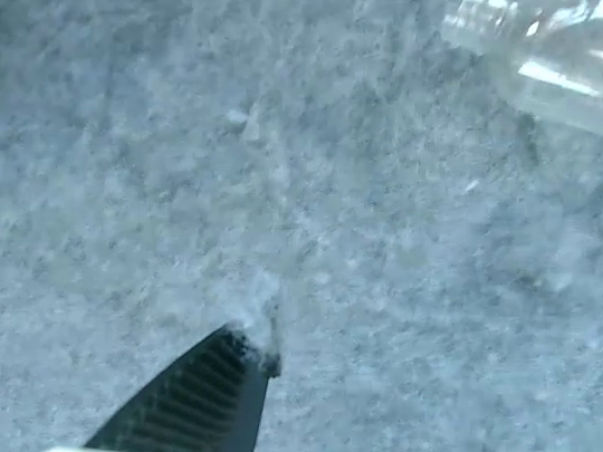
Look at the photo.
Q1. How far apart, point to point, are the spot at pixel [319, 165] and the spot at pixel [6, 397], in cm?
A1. 16.4 cm

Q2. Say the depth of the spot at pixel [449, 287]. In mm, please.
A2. 192 mm

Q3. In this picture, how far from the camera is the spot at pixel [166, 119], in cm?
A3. 17.5 cm

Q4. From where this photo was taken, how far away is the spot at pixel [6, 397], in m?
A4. 0.211 m

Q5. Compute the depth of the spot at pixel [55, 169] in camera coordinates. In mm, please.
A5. 180 mm

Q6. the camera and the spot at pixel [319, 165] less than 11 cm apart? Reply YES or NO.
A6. NO

